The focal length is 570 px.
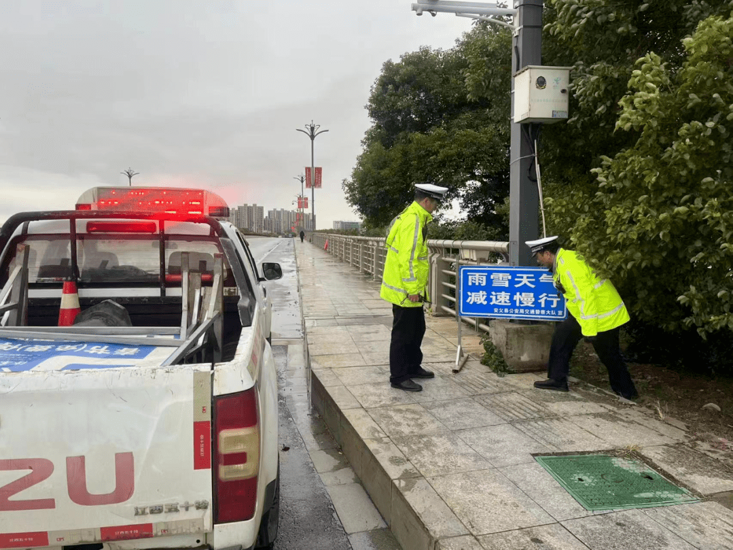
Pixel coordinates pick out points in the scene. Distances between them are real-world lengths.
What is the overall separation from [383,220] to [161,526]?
804 inches

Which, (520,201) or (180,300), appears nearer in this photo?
(180,300)

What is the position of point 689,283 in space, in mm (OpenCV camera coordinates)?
(2389, 65, 4240)

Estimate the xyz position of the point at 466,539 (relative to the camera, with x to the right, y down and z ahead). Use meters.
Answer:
(0.47, 1.25, 2.70)

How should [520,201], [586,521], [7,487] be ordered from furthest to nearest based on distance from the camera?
[520,201], [586,521], [7,487]

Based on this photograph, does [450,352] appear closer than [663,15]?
No

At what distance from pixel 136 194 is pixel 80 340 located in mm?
1548

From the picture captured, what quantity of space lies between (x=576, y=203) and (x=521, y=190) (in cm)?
76

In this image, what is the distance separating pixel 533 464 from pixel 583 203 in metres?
2.58

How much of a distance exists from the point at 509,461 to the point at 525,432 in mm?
565

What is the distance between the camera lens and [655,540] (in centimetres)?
267

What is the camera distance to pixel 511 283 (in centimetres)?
568

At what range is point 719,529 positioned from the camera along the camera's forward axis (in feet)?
9.07

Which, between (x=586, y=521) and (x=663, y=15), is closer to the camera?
(x=586, y=521)

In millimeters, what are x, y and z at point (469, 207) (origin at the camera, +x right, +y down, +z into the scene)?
(3295, -2167, 18268)

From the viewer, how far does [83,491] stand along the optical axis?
5.96 ft

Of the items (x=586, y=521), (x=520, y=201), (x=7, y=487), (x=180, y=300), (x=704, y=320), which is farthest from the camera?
(x=520, y=201)

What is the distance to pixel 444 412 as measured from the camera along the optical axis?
4.57 m

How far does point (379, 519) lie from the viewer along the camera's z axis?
11.1 feet

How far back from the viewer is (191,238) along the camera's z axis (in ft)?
15.4

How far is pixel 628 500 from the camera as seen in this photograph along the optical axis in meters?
3.07

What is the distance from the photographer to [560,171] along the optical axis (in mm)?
6392

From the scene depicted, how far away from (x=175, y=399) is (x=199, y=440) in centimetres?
16
